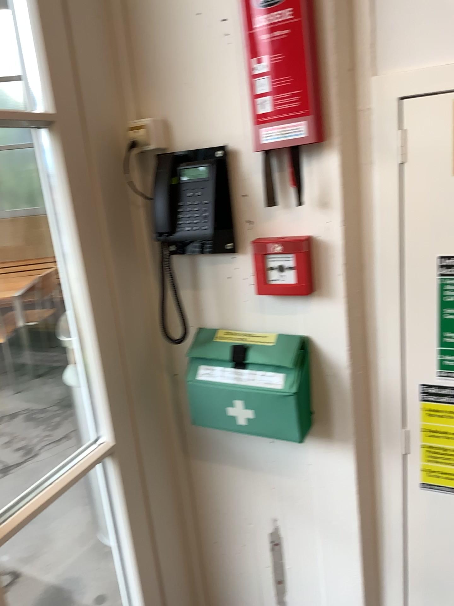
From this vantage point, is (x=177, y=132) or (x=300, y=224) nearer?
(x=300, y=224)

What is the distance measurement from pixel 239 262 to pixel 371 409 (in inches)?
19.4

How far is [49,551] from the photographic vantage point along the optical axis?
1992 mm

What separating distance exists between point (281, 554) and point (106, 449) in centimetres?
61

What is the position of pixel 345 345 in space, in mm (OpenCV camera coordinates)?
(281, 116, 1184)

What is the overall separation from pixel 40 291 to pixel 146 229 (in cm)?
51

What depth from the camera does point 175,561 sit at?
1.51 meters

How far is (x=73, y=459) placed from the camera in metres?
1.23

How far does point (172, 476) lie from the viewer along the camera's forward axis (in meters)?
1.49

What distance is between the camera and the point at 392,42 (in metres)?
1.02

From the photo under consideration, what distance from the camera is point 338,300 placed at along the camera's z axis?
1156mm

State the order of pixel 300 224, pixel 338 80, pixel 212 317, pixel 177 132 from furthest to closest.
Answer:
pixel 212 317
pixel 177 132
pixel 300 224
pixel 338 80

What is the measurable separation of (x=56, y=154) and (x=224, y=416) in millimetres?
750

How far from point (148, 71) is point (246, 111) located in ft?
0.91

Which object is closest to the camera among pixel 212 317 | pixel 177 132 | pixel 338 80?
pixel 338 80

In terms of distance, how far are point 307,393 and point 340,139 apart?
1.97 ft

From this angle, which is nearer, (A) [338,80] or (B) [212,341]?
(A) [338,80]

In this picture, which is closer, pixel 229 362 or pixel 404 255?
pixel 404 255

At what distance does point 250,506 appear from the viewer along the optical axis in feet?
4.74

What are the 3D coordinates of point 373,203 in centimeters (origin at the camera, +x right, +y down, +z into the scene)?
(33, -20, 111)

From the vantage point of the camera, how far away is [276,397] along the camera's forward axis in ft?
3.95

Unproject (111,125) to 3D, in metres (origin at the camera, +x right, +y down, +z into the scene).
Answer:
(-0.28, -0.41, 1.22)

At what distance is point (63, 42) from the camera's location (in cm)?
108
